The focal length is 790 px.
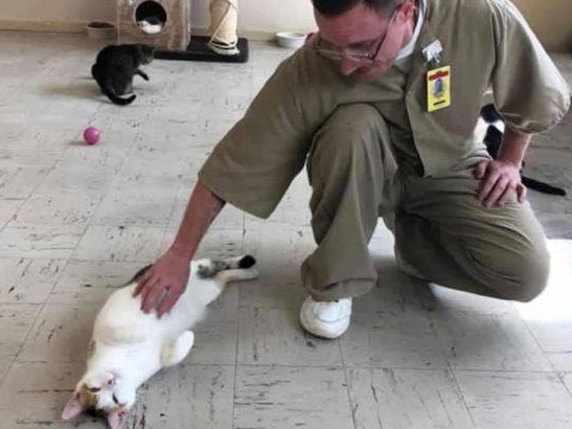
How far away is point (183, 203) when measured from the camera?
2.27 m

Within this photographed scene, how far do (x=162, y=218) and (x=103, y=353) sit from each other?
79 cm

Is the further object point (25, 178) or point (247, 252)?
point (25, 178)

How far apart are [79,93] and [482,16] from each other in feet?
7.28

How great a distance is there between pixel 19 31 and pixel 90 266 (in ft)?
9.94

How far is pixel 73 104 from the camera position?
318 cm

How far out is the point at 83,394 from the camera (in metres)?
1.34

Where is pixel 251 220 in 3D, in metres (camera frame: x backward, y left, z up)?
(-2.19, 0.10, -0.02)

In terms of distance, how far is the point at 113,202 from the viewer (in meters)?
2.26

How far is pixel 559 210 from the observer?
2345 mm

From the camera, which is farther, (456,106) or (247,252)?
(247,252)

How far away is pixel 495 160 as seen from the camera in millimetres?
1702

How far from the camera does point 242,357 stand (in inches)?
62.0

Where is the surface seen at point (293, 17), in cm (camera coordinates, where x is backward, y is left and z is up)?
(-463, -4, 116)

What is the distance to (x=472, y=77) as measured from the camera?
154 centimetres

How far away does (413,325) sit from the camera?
5.61 ft

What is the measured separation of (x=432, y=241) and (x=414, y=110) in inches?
13.9

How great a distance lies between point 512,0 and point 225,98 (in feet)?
7.41

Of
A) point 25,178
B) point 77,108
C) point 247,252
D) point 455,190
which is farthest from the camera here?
point 77,108

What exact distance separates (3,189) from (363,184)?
1.23m

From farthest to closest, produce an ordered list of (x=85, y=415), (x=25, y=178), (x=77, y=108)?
(x=77, y=108)
(x=25, y=178)
(x=85, y=415)

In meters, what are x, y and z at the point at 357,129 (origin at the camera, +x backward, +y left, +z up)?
(-1.53, -0.14, 0.17)
